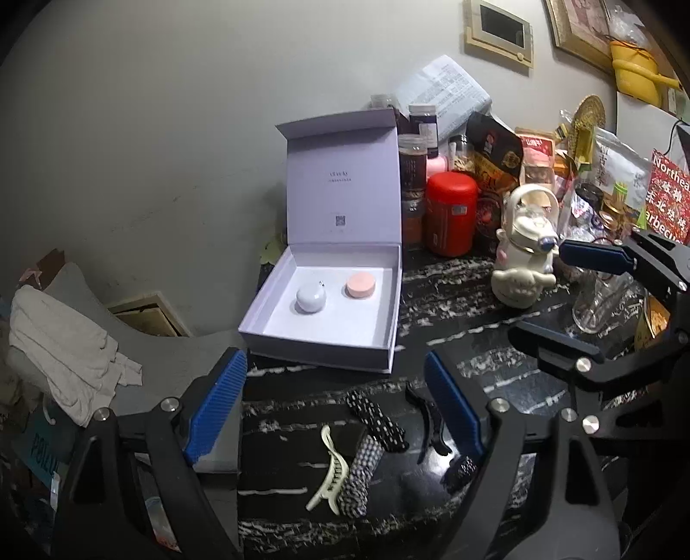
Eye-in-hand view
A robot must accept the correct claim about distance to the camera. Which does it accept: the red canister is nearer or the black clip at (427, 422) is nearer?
the black clip is nearer
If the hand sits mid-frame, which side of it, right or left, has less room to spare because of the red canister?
right
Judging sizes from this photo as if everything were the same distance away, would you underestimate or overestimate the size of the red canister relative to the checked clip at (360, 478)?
underestimate
